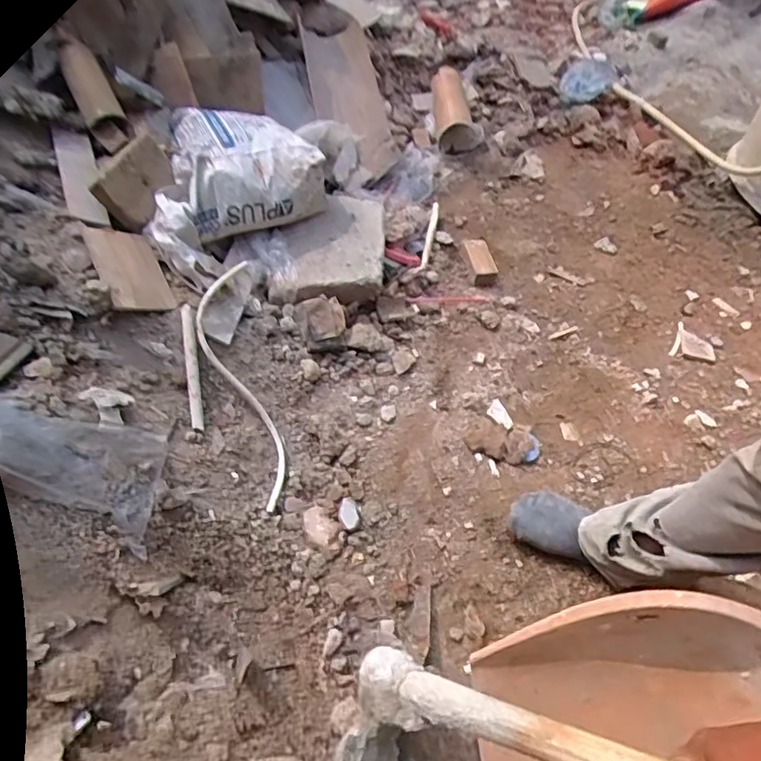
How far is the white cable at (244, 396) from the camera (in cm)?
87.2
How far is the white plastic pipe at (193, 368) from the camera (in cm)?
83.2
